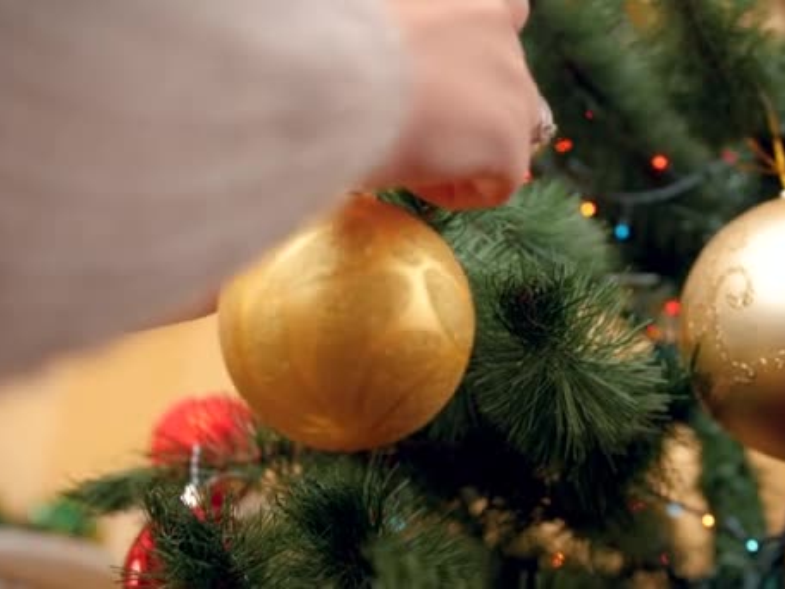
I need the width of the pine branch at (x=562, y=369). 0.063 meters
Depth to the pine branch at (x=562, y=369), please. 0.620 meters
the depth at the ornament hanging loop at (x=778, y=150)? 0.736 meters
